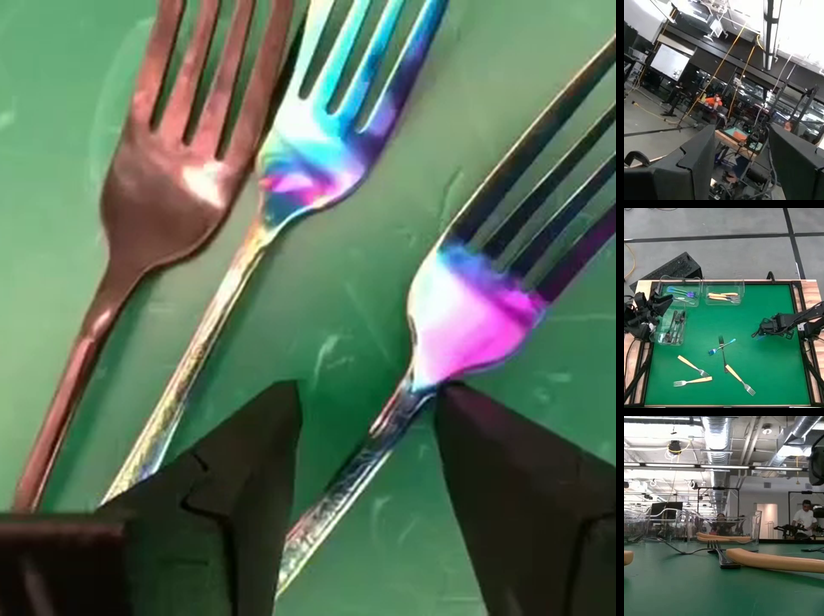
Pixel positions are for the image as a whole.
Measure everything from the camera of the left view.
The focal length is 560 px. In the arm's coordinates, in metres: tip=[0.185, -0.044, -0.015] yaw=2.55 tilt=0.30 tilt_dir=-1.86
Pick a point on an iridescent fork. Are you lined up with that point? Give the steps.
Iridescent fork: pixel (519, 274)
Going straight down, the gripper lands at: (372, 406)
Offset right in the image ≈ 0.027 m
Offset up in the image ≈ 0.026 m
Image right, in the arm's axes = (cos(yaw), sin(yaw)) = (cos(2.55), sin(2.55)) = (-0.830, 0.558)
Image up, in the arm's axes = (-sin(yaw), cos(yaw)) = (-0.558, -0.830)
Move = offset right × image right + offset up × image up = 0.027 × (-0.830, 0.558) + 0.026 × (-0.558, -0.830) = (-0.037, -0.007) m
New position = tip + move = (0.185, -0.044) + (-0.037, -0.007) = (0.148, -0.051) m
Distance to move = √((-0.037)² + (-0.007)²) = 0.038 m
Lined up (within 0.02 m)? 0.038 ≥ 0.02, so no
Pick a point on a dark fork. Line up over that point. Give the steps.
Dark fork: pixel (151, 190)
Going straight down, the gripper lands at: (372, 406)
Offset right in the image ≈ -0.043 m
Offset up in the image ≈ 0.042 m
Image right, in the arm's axes = (cos(yaw), sin(yaw)) = (cos(2.55), sin(2.55)) = (-0.830, 0.558)
Image up, in the arm's axes = (-sin(yaw), cos(yaw)) = (-0.558, -0.830)
Move = offset right × image right + offset up × image up = -0.043 × (-0.830, 0.558) + 0.042 × (-0.558, -0.830) = (0.012, -0.059) m
New position = tip + move = (0.185, -0.044) + (0.012, -0.059) = (0.197, -0.103) m
Distance to move = √(0.012² + (-0.059)²) = 0.060 m
Lined up before the move (within 0.02 m)? 0.060 ≥ 0.02, so no
